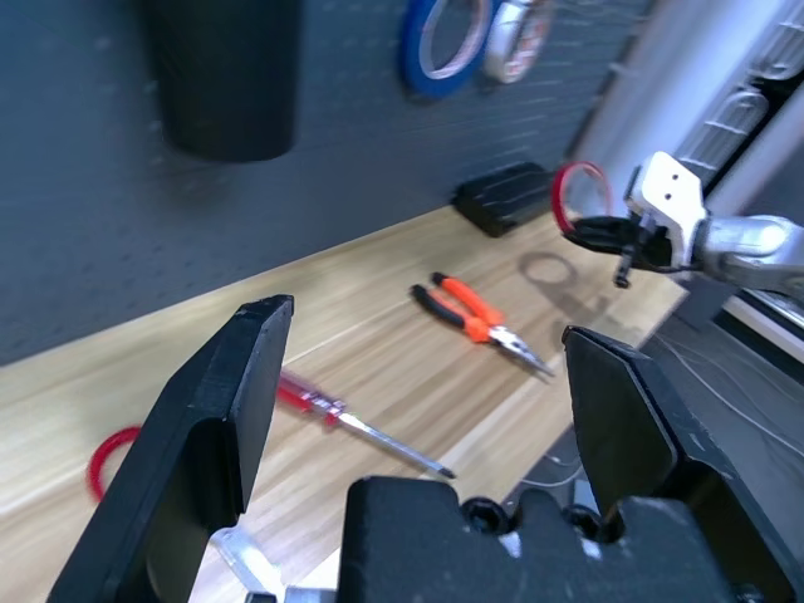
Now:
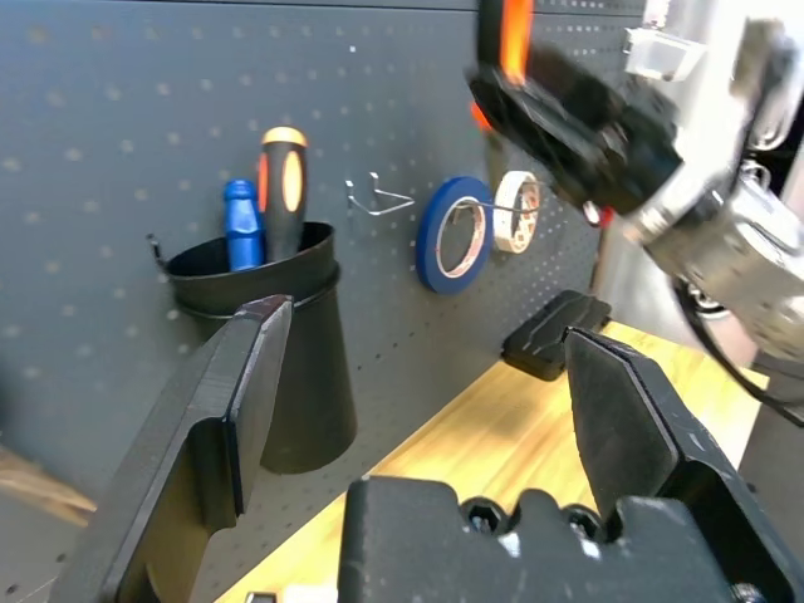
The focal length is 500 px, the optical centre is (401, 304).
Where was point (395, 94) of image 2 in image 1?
out of view
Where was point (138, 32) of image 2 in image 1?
out of view
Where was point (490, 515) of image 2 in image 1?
on the gripper
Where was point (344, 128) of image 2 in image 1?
out of view
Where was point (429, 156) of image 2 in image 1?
out of view
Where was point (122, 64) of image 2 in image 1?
out of view
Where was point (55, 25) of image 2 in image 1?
out of view
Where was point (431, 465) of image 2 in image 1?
[353, 276]
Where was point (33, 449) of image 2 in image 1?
out of view
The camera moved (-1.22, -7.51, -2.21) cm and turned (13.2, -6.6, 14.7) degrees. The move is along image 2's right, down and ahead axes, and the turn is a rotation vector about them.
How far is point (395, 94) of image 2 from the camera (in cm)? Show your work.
Match in image 1: out of view, so can't triangulate
Estimated depth ≈ 35.7 cm
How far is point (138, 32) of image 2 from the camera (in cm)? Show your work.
Match in image 1: out of view, so can't triangulate
Estimated depth ≈ 23.3 cm
